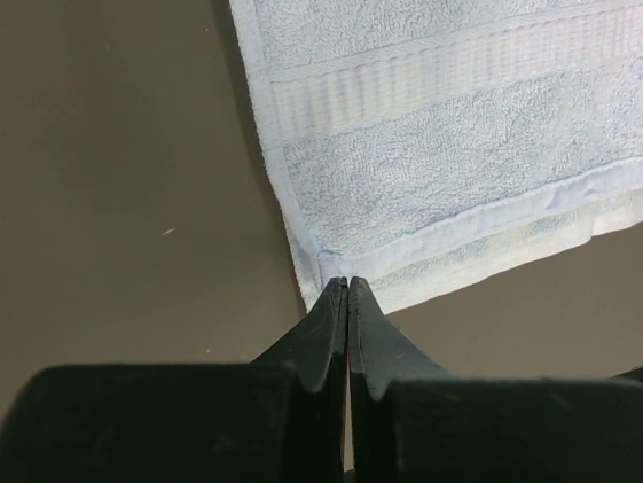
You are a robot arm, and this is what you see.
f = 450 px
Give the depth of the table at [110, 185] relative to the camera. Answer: roughly 144 millimeters
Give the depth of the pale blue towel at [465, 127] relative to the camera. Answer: roughly 171 millimeters
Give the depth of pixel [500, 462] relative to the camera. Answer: roughly 29 millimeters
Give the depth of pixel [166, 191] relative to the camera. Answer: roughly 150 millimeters
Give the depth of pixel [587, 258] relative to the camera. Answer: roughly 227 millimeters
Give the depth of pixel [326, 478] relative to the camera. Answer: roughly 70 millimeters
